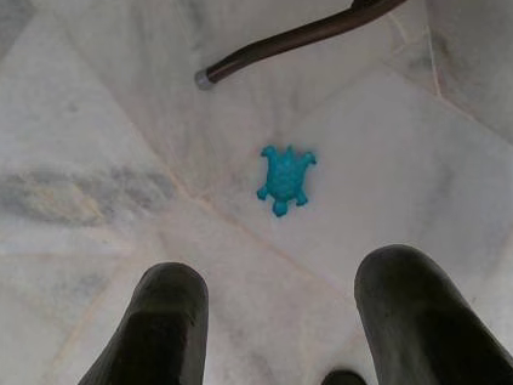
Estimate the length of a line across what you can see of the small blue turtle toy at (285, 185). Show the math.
Physical size ≈ 9.2 cm
Edges: (283, 216), (289, 146)
Size in the image = √((289 - 283)² + (216 - 146)²) = 70 px
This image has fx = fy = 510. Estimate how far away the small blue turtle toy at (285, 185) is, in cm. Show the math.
Depth = focal length · physical size / size in the image = 510 · 9.2 / 70 = 67.0 cm
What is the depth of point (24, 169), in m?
0.692
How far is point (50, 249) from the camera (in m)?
0.683
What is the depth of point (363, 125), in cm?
65.7
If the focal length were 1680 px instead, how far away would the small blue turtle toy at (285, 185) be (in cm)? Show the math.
Depth = focal length · physical size / size in the image = 1680 · 9.2 / 70 = 220.8 cm
